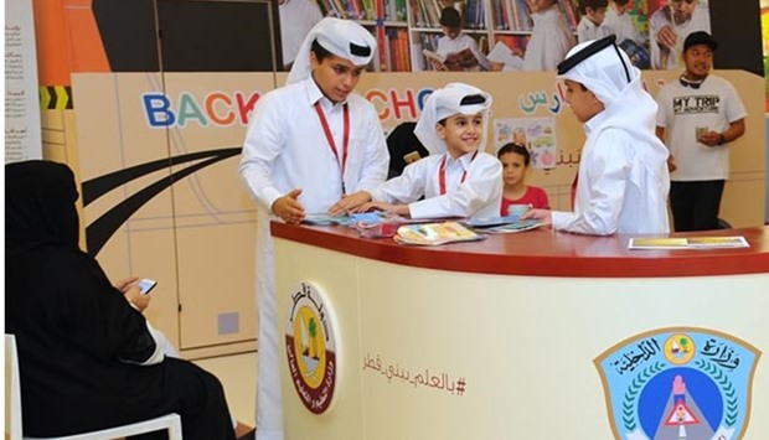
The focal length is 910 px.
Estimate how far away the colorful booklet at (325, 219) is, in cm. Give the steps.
Edges: (303, 219), (349, 219)
Real span ≈ 15.9 cm
Span in the image = 349 - 303 = 46 px
Distance = focal length * real span / span in the image = 910 * 15.9 / 46 = 314.5 cm
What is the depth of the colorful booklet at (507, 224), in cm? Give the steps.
Edges: (465, 225), (541, 223)
Real span ≈ 23.6 cm
Span in the image = sqrt((541 - 465)^2 + (225 - 223)^2) = 76 px
Distance = focal length * real span / span in the image = 910 * 23.6 / 76 = 282.6 cm
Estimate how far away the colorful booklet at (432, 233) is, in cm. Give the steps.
Edges: (394, 240), (478, 233)
Real span ≈ 23.4 cm
Span in the image = sqrt((478 - 394)^2 + (240 - 233)^2) = 84 px
Distance = focal length * real span / span in the image = 910 * 23.4 / 84 = 253.5 cm
